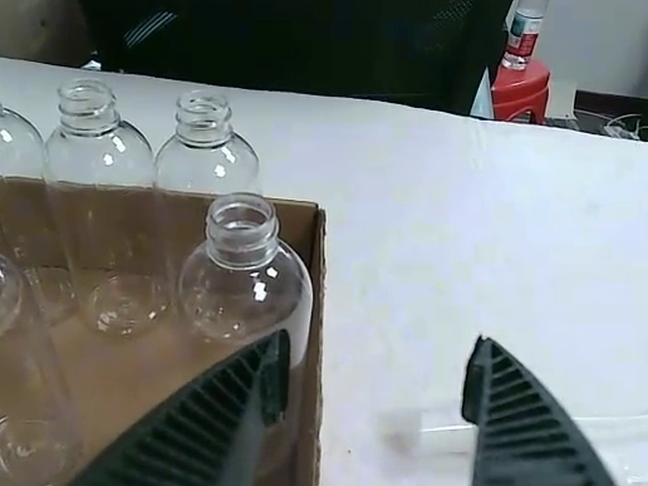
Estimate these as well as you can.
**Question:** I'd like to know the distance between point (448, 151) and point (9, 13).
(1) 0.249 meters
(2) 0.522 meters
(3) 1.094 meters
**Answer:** 3

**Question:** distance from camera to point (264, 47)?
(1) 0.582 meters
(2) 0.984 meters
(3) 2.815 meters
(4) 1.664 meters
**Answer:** 1

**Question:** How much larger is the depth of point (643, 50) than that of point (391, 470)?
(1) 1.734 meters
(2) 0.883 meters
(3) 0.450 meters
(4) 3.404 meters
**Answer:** 1

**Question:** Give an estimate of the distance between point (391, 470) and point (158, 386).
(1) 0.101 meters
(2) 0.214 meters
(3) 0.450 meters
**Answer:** 1

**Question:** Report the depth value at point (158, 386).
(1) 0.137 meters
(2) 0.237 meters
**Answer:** 2

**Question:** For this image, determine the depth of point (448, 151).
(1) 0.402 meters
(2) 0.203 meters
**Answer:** 1

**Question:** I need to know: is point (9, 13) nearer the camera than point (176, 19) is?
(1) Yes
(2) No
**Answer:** 2

